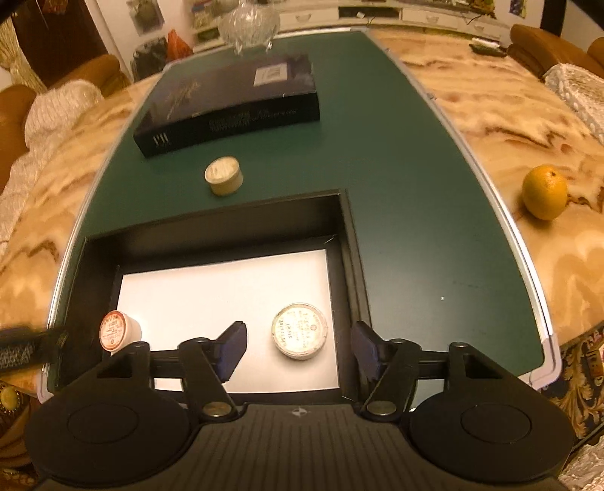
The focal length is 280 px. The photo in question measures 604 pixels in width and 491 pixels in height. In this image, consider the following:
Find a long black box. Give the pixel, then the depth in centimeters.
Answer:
[230,101], 32.5 centimeters

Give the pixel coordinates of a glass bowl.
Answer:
(248, 19)

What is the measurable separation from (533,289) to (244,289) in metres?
0.279

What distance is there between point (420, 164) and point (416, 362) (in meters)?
0.278

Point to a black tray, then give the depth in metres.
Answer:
(348, 241), 0.189 metres

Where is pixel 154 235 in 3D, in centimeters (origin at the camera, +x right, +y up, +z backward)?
(-13.5, 2.3, -23.8)

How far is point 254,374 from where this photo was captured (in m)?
0.209

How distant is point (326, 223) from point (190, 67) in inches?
25.30

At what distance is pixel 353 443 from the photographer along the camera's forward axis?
46 mm

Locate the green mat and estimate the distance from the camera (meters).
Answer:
(396, 188), 0.280 meters

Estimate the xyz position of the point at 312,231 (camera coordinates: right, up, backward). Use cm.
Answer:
(1.2, 2.5, -25.1)

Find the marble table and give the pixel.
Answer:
(490, 125)

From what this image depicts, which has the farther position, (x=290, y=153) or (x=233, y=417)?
(x=290, y=153)

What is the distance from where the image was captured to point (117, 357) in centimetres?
7.3

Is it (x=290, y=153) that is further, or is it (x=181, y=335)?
(x=290, y=153)

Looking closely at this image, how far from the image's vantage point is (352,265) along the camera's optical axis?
18.1 cm

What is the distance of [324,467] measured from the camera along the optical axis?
0.040 meters

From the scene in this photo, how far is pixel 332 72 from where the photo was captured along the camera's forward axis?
42.8 centimetres

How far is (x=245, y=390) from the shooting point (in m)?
0.203

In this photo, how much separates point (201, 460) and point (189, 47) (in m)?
2.259

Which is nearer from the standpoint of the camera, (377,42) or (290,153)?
(290,153)

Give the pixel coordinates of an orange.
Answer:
(545, 191)

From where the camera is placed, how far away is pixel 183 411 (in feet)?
0.174
